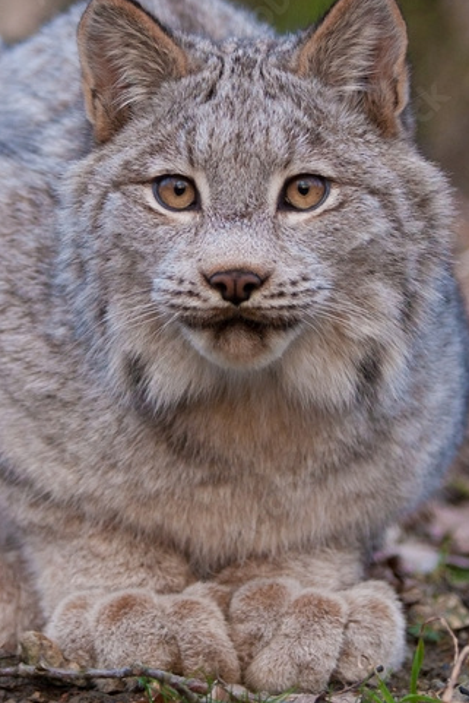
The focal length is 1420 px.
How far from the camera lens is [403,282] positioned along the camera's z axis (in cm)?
350

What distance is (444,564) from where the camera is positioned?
450 centimetres

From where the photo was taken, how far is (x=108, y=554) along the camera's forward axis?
12.1 feet

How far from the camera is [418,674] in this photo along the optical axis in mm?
3274

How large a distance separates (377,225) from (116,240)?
2.08 feet

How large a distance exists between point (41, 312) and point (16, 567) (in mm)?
712

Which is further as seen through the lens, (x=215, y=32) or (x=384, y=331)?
(x=215, y=32)

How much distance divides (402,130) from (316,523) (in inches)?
40.8

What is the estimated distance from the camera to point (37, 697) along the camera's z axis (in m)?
3.39

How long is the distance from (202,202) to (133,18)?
525 millimetres

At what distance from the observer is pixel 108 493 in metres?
3.64

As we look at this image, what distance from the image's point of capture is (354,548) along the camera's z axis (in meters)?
3.84

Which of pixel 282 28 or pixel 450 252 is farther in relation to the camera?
pixel 282 28

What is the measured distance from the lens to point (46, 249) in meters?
3.83

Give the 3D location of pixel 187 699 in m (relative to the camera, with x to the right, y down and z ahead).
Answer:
(-0.10, 0.74, 3.09)

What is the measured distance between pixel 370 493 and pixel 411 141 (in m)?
0.92

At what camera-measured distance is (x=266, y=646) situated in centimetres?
341

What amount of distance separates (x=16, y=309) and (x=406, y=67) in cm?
122

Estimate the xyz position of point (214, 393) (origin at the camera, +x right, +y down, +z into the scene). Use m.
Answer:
(-0.05, 0.10, 3.46)

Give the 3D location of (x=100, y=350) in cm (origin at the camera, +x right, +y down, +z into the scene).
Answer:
(-34, 0, 355)

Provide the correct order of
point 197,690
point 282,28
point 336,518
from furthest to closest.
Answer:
point 282,28
point 336,518
point 197,690

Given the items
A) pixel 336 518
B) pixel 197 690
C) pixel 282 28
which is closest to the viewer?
pixel 197 690

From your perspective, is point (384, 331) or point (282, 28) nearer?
point (384, 331)
